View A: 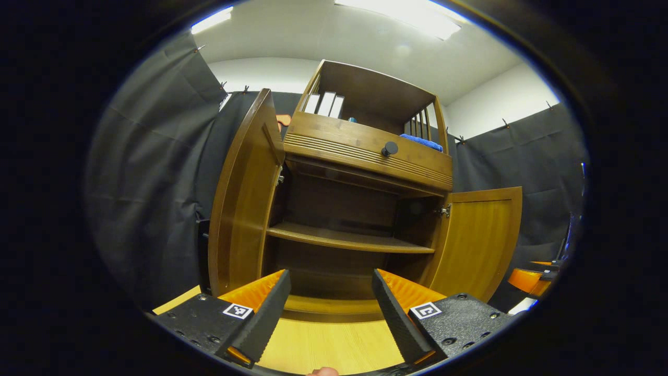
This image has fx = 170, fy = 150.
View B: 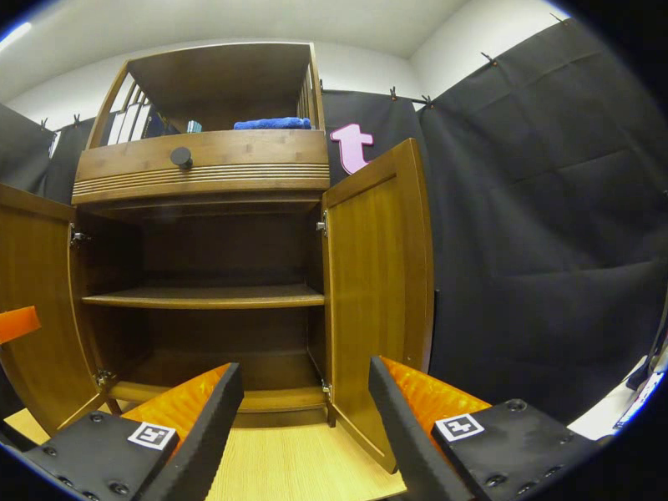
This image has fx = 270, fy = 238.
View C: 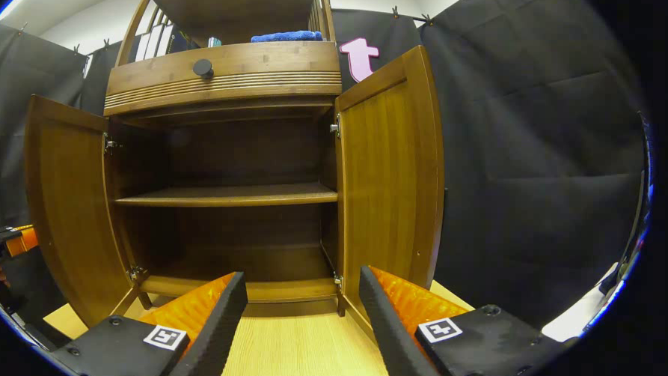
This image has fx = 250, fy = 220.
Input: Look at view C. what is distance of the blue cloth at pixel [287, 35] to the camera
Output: 45.7 cm
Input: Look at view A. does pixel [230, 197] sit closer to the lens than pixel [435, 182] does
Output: yes
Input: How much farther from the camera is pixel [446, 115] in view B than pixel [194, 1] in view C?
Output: 68.0 cm
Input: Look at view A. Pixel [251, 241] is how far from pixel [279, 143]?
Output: 22.2 cm
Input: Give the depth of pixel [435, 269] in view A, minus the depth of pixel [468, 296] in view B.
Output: -64.9 cm
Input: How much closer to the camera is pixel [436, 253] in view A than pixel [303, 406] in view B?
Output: 9.5 cm
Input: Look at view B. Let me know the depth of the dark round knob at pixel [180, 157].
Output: 39.9 cm
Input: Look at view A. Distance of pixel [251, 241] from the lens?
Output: 26.9 cm
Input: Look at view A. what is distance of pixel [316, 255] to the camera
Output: 75.9 cm
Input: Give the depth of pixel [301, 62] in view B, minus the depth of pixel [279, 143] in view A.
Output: 30.9 cm
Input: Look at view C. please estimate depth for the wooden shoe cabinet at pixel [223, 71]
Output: 39.8 cm
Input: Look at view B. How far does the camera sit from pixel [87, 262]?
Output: 40.7 cm
